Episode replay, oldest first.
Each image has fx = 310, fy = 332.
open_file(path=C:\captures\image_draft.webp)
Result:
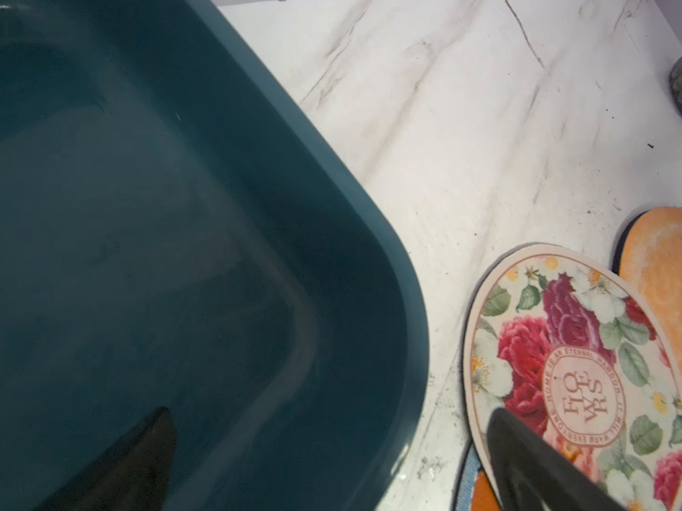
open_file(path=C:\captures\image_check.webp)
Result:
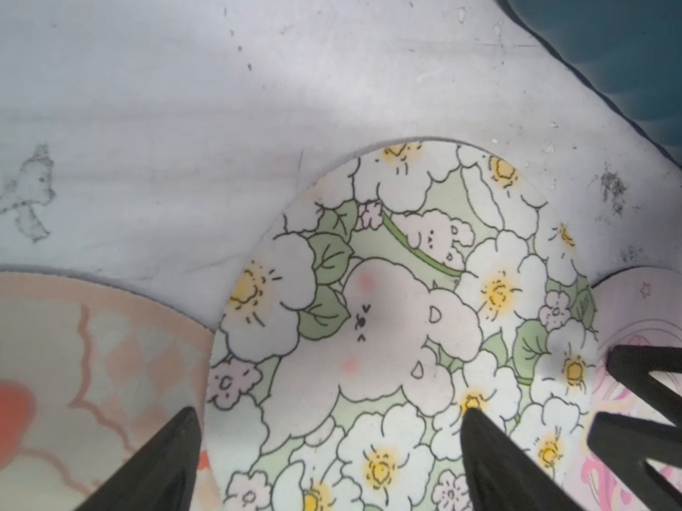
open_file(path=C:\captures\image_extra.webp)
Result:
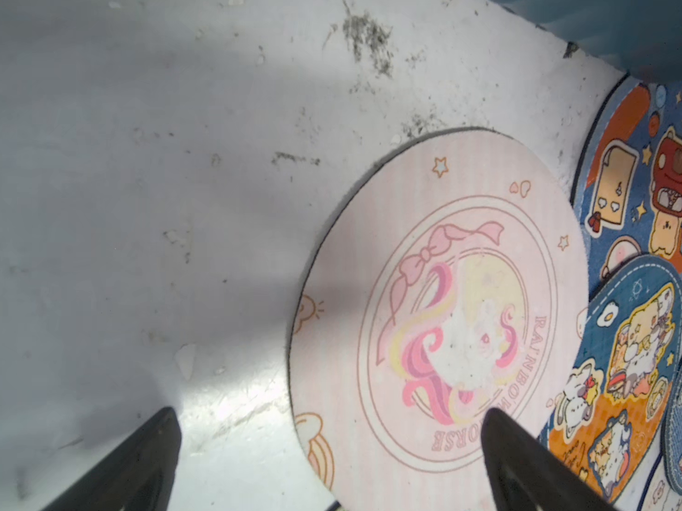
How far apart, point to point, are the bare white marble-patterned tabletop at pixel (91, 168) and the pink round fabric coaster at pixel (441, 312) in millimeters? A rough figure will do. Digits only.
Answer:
135
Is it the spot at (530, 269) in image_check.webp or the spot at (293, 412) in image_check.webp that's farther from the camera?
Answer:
spot at (530, 269) in image_check.webp
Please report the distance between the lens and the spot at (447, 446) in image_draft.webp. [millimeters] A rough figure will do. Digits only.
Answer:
165
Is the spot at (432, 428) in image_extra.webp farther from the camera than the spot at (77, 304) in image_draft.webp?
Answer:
Yes
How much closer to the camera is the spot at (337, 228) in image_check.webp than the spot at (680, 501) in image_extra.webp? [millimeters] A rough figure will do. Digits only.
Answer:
208
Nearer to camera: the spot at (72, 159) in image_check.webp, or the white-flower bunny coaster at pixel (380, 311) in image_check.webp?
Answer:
spot at (72, 159) in image_check.webp
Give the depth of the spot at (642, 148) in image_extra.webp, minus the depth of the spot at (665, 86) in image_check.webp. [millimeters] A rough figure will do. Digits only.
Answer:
76
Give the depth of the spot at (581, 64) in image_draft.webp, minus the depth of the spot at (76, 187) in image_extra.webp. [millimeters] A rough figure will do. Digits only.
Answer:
214
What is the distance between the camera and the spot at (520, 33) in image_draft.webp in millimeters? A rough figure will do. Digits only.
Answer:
274
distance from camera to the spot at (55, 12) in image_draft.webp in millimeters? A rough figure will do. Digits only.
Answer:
141
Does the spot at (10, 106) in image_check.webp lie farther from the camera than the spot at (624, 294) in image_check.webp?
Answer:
No
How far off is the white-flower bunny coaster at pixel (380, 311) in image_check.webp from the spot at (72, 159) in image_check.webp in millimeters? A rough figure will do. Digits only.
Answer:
107
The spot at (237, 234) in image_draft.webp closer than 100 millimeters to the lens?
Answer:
No
